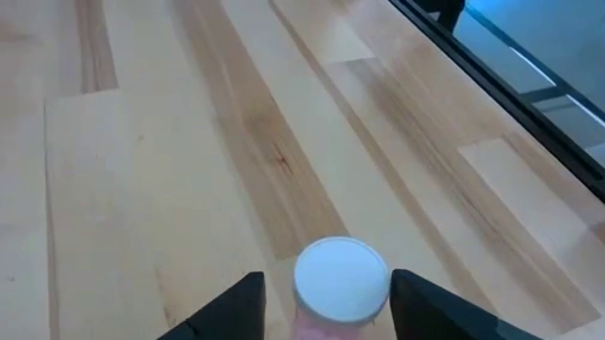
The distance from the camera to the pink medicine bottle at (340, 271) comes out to 4.2 in.
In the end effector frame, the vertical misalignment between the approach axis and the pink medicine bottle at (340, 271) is 0.2 in up.
